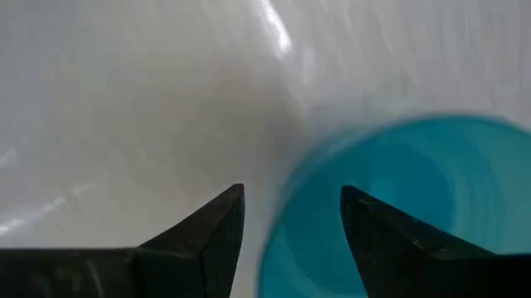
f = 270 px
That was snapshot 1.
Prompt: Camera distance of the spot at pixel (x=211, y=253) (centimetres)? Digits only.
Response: 6.3

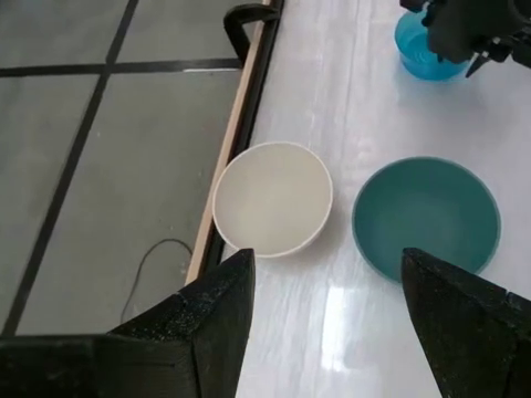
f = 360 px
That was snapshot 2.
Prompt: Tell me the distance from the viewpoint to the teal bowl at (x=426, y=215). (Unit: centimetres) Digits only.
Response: 43.3

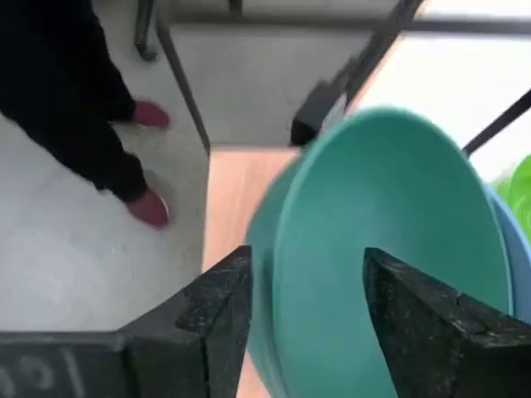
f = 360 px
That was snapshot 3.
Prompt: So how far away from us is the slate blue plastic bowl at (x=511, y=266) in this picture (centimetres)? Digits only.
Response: 18.3

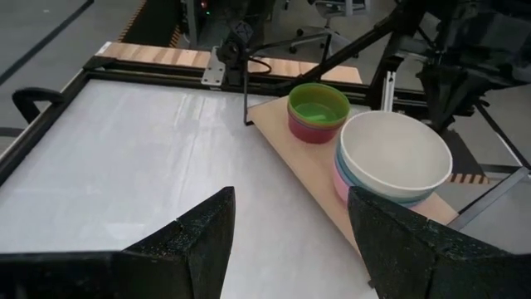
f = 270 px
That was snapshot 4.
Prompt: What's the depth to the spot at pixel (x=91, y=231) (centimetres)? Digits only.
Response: 42.9

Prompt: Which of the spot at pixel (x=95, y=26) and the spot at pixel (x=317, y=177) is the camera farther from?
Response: spot at pixel (x=95, y=26)

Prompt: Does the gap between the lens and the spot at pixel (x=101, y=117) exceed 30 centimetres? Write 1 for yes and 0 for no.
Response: 1

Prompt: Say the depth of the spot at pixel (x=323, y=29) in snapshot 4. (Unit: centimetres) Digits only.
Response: 295.7

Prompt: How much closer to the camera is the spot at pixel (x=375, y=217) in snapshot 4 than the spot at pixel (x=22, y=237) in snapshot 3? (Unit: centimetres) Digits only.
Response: 107.9

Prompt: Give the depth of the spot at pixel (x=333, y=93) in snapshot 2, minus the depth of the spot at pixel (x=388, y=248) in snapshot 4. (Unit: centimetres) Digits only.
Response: 48.0

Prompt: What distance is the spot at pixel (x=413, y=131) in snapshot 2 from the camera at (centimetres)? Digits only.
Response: 49.2

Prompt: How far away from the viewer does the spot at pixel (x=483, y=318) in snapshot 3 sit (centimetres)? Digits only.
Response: 6.1

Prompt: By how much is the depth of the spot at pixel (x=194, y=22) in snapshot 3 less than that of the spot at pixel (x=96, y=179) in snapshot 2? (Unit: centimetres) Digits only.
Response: 174.4

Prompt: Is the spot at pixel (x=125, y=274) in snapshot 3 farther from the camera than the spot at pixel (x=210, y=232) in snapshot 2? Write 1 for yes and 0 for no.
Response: 1

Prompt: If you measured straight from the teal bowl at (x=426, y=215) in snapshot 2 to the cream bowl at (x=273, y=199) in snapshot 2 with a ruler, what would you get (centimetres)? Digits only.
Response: 20.0

